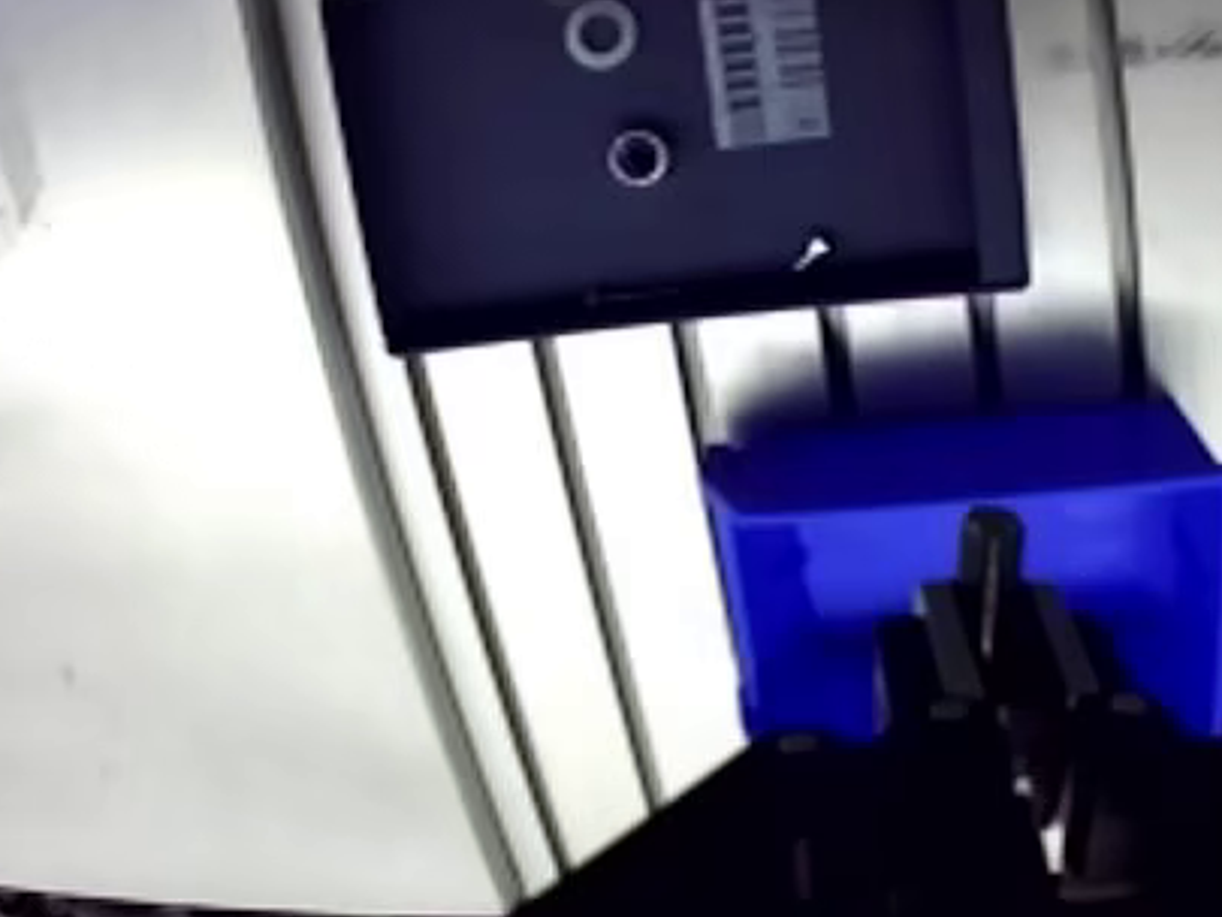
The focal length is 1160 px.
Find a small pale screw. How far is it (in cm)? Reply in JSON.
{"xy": [816, 245], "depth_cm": 35.8}
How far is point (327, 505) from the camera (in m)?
0.415
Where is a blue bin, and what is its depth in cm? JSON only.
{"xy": [834, 568], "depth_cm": 41.9}
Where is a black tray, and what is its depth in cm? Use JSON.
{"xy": [475, 218], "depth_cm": 37.1}
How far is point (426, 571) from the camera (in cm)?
43.7
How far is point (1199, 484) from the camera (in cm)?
31.7
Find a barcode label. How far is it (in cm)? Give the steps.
Position in the image: (764, 61)
Edges: (708, 73), (822, 59)
Span in the image = √((822 - 708)² + (73 - 59)²) = 115 px
Real span ≈ 3.6 cm
Depth = focal length × real span / span in the image = 1160 × 3.6 / 115 = 36.3 cm
